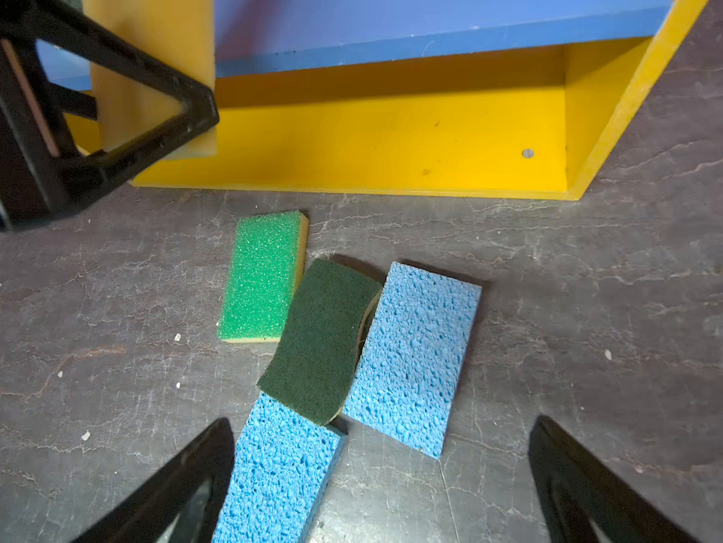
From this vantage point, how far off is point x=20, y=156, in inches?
3.4 in, roughly.
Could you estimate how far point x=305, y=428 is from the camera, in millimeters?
234 mm from the camera.
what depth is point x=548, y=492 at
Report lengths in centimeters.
8.3 cm or so.
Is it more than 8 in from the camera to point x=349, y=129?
Yep
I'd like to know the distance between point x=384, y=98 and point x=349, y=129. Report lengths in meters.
About 0.049 m apart.
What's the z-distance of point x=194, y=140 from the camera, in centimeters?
Maybe 14.6 cm.
